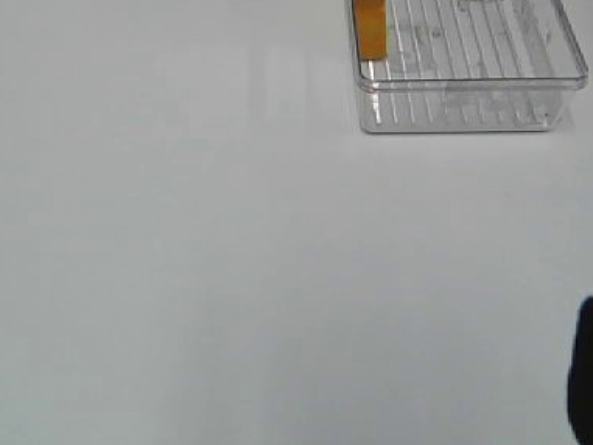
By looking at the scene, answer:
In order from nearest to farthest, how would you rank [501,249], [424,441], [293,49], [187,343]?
[424,441] < [187,343] < [501,249] < [293,49]

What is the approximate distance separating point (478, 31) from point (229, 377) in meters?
0.30

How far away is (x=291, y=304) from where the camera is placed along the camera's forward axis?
40.5 cm

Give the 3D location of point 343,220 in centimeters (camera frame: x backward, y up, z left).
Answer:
(-43.7, 0.1, -2.6)

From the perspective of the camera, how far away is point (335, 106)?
0.49m

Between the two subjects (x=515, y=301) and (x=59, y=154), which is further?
(x=59, y=154)

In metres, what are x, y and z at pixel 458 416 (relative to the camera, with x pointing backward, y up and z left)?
(-0.372, -0.089, -0.075)

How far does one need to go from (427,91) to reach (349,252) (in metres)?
0.10

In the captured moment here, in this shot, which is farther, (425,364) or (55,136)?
(55,136)

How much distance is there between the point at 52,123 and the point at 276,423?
0.24 meters

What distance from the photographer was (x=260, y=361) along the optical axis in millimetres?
386

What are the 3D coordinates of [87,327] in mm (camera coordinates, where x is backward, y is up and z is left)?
(-396, -53, 106)

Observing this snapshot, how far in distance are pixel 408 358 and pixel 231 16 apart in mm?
283

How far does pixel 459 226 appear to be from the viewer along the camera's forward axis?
435mm

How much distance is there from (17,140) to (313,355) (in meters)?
0.23

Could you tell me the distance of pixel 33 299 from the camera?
1.328 ft

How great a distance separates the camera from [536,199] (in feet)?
1.47

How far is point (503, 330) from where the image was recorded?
0.40m

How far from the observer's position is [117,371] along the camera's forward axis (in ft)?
1.25

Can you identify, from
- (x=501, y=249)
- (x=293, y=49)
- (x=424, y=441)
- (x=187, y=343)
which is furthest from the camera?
(x=293, y=49)

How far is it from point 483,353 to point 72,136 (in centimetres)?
27.2

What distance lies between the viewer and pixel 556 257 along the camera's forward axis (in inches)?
16.68
